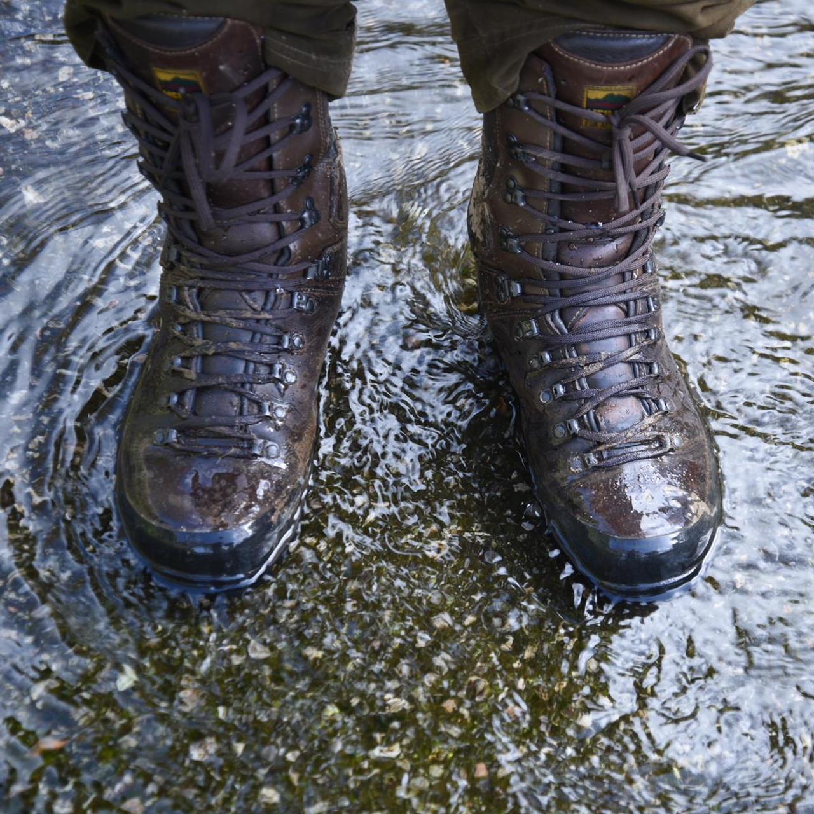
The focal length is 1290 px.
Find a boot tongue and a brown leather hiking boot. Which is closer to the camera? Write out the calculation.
Boot tongue: pixel (602, 91), depth ≈ 71.0 cm
Brown leather hiking boot: pixel (595, 302), depth ≈ 78.9 cm
Depths: 71.0 < 78.9
Answer: boot tongue
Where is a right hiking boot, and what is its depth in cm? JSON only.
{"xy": [226, 296], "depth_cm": 78.5}
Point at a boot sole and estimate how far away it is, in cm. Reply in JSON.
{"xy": [198, 540], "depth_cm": 73.7}
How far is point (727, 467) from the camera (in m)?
0.829
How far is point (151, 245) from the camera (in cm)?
93.4
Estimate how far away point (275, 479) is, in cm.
76.4
